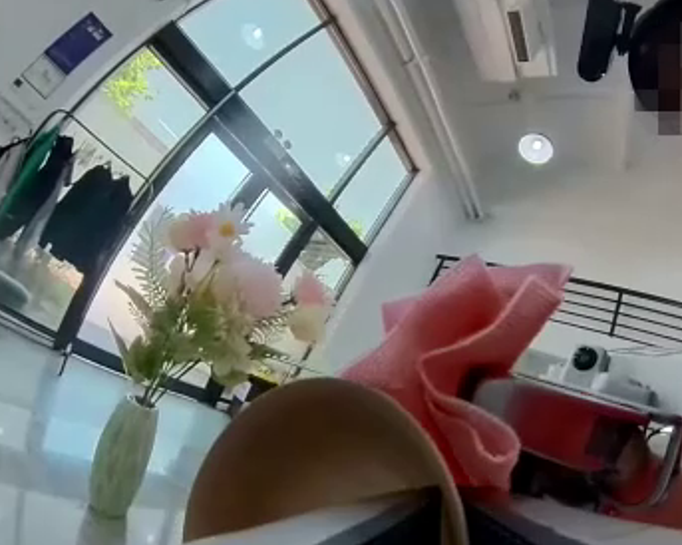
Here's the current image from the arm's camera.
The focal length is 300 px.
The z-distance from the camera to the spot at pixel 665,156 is 10.4 ft.
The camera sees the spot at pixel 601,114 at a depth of 11.2 ft.
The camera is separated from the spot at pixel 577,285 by 11.3 ft.
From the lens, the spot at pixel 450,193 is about 16.9 ft away.
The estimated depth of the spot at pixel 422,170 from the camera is 16.1 ft.
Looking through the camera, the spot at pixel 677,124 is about 9.1 ft away.
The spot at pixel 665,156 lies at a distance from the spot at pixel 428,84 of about 13.6 ft.
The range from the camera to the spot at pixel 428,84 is 12.6 ft.
